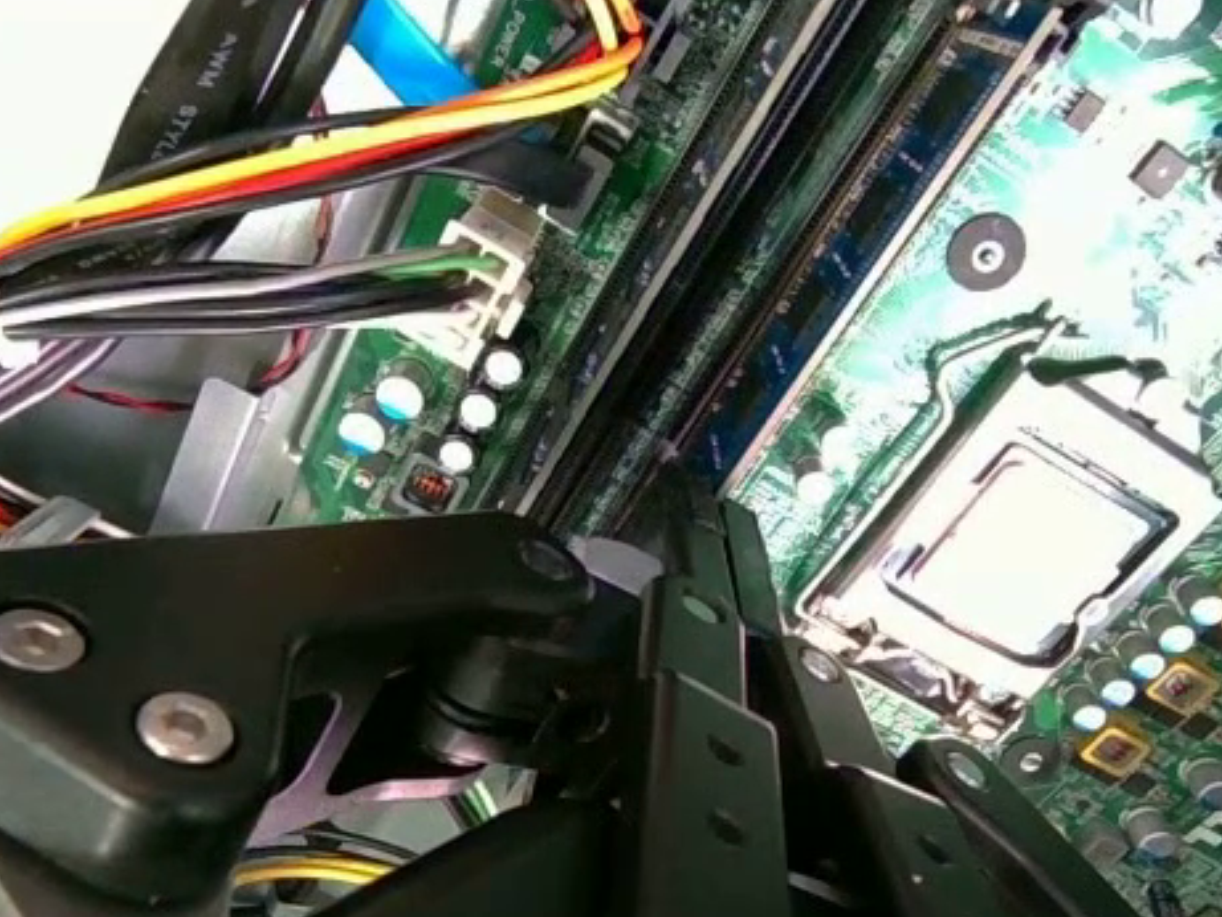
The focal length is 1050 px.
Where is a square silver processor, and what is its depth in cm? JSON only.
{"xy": [1061, 494], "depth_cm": 17.8}
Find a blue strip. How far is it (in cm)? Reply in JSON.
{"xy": [425, 78], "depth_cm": 11.9}
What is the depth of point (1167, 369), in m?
0.169
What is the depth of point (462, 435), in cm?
17.3
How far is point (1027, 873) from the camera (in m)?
0.107
